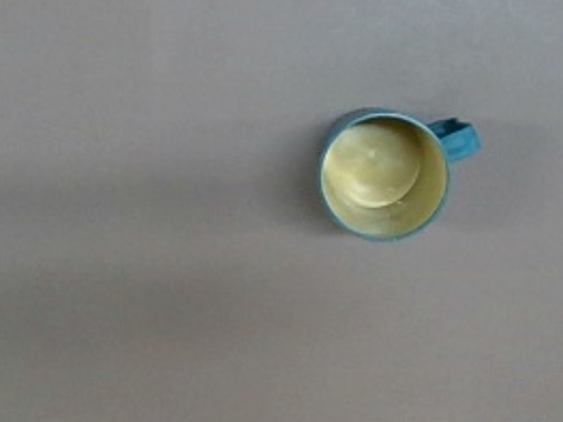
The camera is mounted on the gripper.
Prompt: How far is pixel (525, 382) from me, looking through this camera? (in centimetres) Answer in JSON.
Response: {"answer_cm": 63.7}

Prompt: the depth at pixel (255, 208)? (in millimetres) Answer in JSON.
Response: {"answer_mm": 619}

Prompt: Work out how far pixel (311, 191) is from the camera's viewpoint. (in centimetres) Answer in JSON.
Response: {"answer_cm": 61.5}

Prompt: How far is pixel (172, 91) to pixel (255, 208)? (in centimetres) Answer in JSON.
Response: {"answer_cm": 10.6}

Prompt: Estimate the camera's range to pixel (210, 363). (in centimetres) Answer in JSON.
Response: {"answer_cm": 64.2}

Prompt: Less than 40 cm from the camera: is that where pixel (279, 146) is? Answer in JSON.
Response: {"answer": false}

